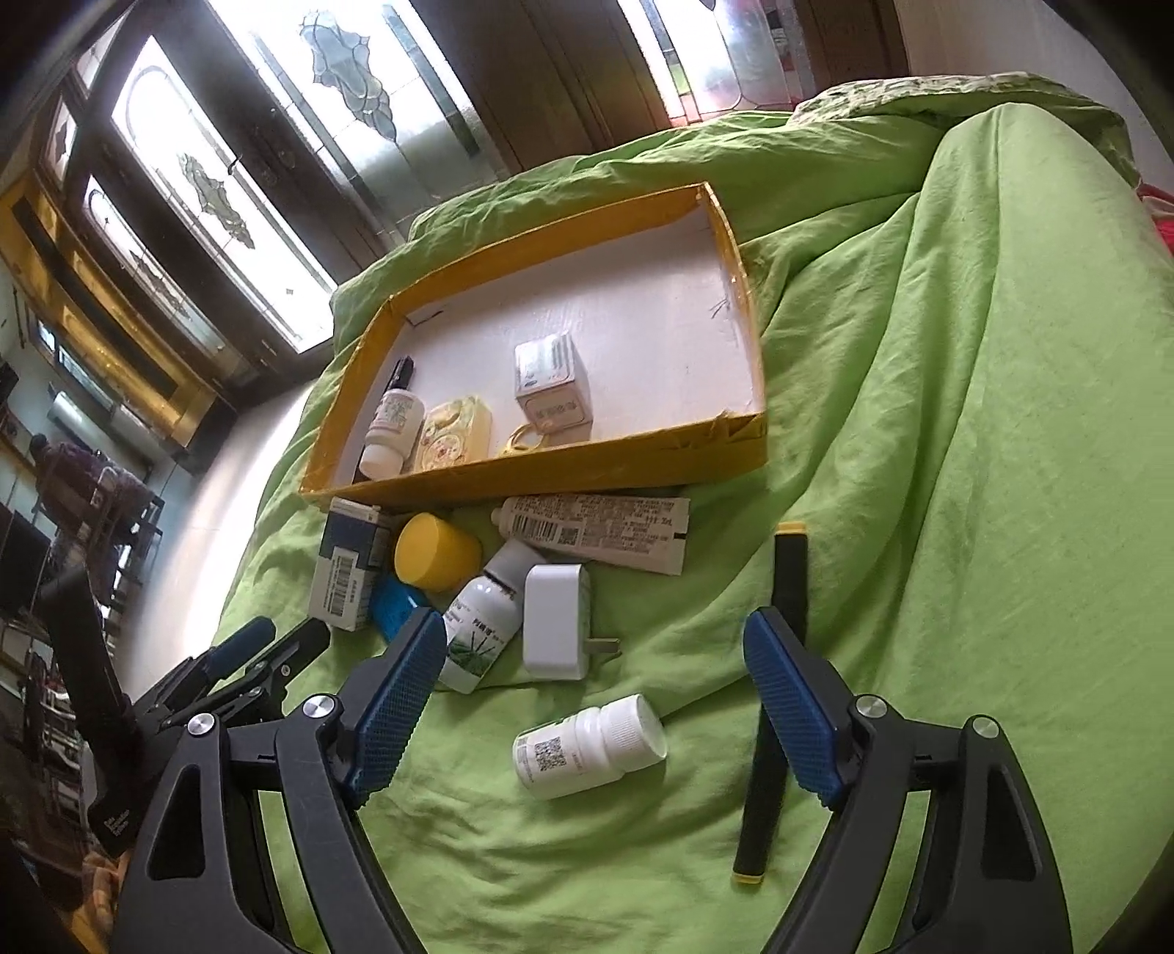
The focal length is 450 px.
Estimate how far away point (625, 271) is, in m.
0.308
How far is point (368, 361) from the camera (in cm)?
35.9
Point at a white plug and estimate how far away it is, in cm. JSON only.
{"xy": [556, 607], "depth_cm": 18.1}
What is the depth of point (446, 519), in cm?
26.6
